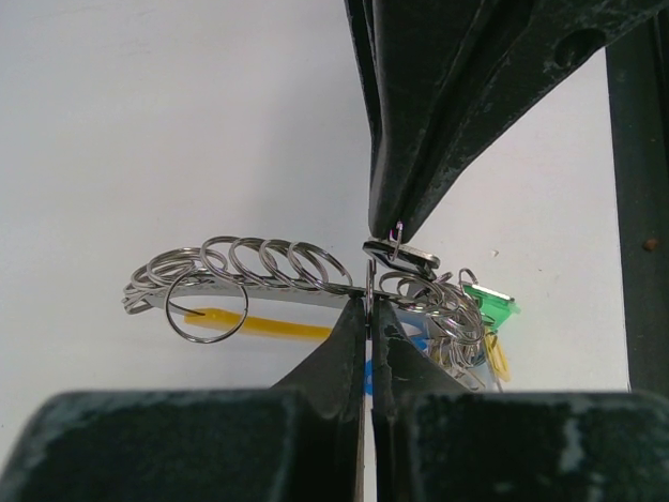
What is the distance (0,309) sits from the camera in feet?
1.30

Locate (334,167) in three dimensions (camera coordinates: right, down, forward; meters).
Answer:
(0.001, -0.061, 0.339)

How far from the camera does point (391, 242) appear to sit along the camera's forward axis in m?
0.14

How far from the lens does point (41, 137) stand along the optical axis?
474 mm

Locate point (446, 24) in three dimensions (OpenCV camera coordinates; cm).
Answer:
(1.9, -3.8, 7.5)

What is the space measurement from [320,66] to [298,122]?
0.06 meters

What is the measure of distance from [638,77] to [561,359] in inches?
8.17

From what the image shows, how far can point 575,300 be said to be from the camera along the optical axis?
9.68 inches

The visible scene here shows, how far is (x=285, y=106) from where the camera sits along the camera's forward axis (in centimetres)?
38.1

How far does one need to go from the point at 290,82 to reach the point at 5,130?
317mm

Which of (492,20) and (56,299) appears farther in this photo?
(56,299)

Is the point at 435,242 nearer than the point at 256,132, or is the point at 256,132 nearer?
the point at 435,242

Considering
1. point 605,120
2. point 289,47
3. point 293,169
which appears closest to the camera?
point 605,120

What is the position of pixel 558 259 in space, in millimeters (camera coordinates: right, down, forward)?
(131, 5, 258)

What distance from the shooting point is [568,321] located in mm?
243

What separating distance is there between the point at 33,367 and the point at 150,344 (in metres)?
0.10

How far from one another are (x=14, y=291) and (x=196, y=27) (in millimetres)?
290

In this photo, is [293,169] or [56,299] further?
[56,299]

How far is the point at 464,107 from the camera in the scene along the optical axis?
0.09 metres

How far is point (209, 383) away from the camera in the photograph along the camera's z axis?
30.4cm

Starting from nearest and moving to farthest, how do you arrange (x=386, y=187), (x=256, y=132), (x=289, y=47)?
1. (x=386, y=187)
2. (x=256, y=132)
3. (x=289, y=47)

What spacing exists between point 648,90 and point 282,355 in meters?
0.30

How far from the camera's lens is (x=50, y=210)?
0.42 metres
